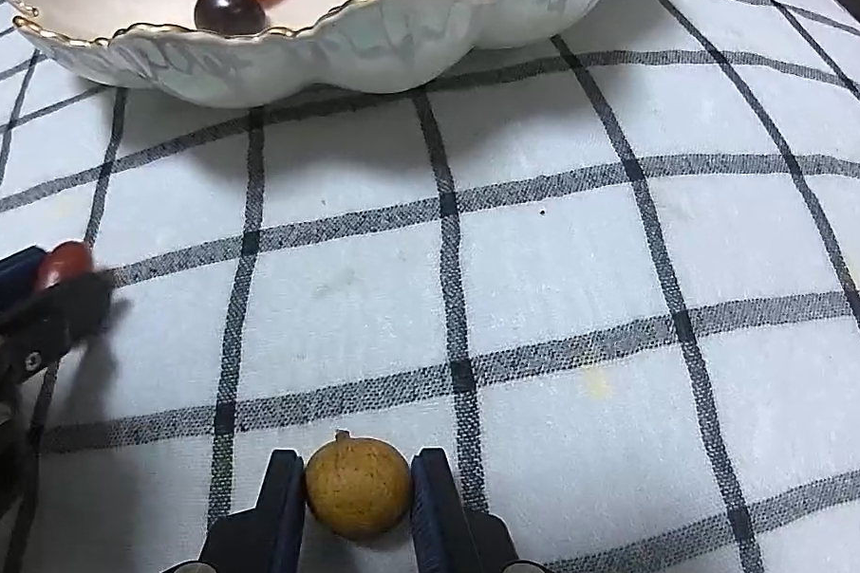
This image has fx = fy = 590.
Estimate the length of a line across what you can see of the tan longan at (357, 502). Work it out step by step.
Real size ≈ 2.1 cm
Edge pixels: (357, 436), (357, 541)
Size in the image = 541 - 436 = 105 px
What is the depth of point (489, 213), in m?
0.164
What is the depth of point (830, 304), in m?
0.128
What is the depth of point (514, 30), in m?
0.151
